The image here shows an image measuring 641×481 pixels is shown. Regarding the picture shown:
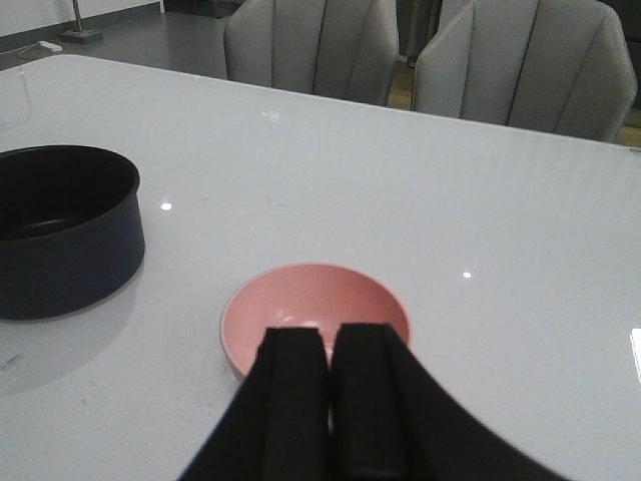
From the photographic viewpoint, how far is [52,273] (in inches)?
15.50

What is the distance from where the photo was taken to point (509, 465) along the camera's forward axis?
0.219 ft

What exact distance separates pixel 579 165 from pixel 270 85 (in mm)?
883

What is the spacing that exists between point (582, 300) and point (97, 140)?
0.65 meters

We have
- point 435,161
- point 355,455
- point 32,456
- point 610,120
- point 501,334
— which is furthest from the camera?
point 610,120

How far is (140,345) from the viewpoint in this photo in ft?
1.32

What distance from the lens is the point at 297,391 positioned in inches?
3.37

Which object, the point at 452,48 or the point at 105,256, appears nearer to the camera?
the point at 105,256

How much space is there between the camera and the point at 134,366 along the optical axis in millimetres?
383

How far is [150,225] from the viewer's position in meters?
0.54

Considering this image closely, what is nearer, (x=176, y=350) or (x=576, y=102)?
(x=176, y=350)

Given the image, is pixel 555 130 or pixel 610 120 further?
pixel 555 130

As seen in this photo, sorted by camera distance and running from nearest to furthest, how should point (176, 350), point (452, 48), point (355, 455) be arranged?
point (355, 455)
point (176, 350)
point (452, 48)

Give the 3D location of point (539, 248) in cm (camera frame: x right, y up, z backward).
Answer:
(24.2, -2.1, -54.3)

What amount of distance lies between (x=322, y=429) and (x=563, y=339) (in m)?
0.42

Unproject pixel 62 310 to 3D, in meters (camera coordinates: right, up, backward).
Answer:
(-0.215, -0.068, -0.420)

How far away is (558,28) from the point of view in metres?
1.11

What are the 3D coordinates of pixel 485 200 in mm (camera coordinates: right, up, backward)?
(211, 35, -624)

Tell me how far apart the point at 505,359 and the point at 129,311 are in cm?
32.1

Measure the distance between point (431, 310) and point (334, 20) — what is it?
3.411 ft

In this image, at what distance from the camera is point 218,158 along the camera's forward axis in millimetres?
691

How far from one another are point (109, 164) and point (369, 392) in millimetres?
490

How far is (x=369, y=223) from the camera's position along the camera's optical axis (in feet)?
1.86
